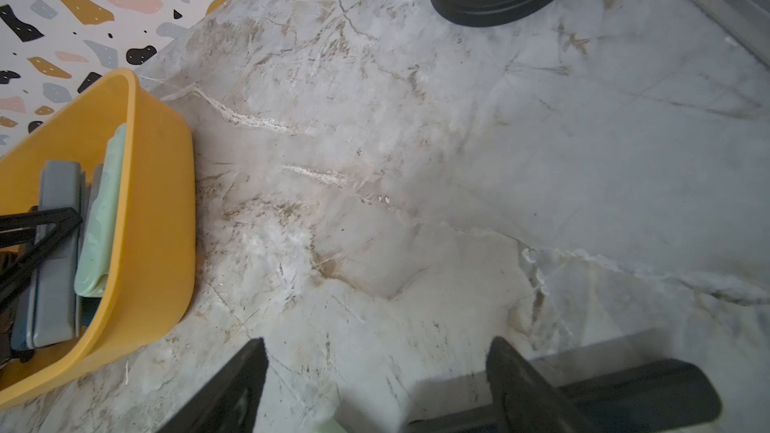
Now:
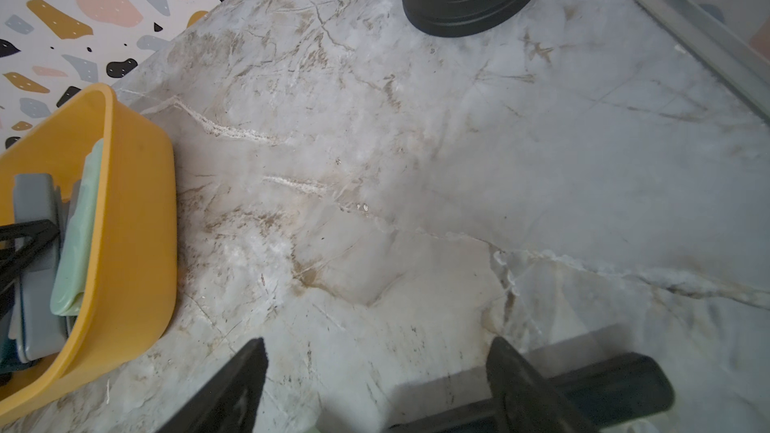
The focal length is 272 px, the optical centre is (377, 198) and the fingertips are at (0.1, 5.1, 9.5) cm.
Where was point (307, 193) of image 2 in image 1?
[327, 184]
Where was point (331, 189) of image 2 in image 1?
[352, 181]
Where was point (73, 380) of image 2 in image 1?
[94, 360]
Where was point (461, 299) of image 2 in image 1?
[487, 296]
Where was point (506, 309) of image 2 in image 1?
[535, 308]
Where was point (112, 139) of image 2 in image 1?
[134, 124]
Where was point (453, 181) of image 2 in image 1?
[480, 175]
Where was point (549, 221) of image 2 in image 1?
[582, 219]
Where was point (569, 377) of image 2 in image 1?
[601, 381]
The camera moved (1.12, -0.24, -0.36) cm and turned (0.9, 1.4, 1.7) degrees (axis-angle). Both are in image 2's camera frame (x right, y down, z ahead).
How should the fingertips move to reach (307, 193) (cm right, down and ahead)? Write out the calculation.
In image 1: (327, 184)
Lens distortion: small
Corrected for the turn = (327, 184) rotated by (-0.9, -1.4, -1.7) degrees = (320, 190)
Parallax in x = 320 - 307 = 13 px
Pixels from centre = 320 - 377 = -57 px
Depth = (focal length * move right - pixels from centre * move ahead) / parallax = (272 * 1.12 - (-57) * (-0.36)) / 13 = (304.64 - 20.52) / 13 = 284.12 / 13 = 21.9 cm
Right of the camera = (x - centre x) * depth / focal length = (307 - 377) * 21.9 / 272 = -5.6 cm
Down from the camera = (y - centre y) * depth / focal length = (193 - 198) * 21.9 / 272 = -0.4 cm
Offset = (right, down, depth) - fingertips = (-5.6, -0.4, 21.9) - (0.1, 5.1, 9.5) = (-5.7, -5.5, 12.4) cm
Between the fingers? no
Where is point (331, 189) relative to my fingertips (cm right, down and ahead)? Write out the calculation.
In image 1: (352, 181)
Lens distortion: small
Corrected for the turn = (352, 181) rotated by (-0.9, -1.4, -1.7) degrees = (345, 186)
Parallax in x = 345 - 331 = 14 px
Pixels from centre = 345 - 377 = -32 px
Depth = (focal length * move right - pixels from centre * move ahead) / parallax = (272 * 1.12 - (-32) * (-0.36)) / 14 = (304.64 - 11.52) / 14 = 293.12 / 14 = 20.9 cm
Right of the camera = (x - centre x) * depth / focal length = (331 - 377) * 20.9 / 272 = -3.5 cm
Down from the camera = (y - centre y) * depth / focal length = (189 - 198) * 20.9 / 272 = -0.7 cm
Offset = (right, down, depth) - fingertips = (-3.5, -0.7, 20.9) - (0.1, 5.1, 9.5) = (-3.6, -5.8, 11.4) cm
Between the fingers? no
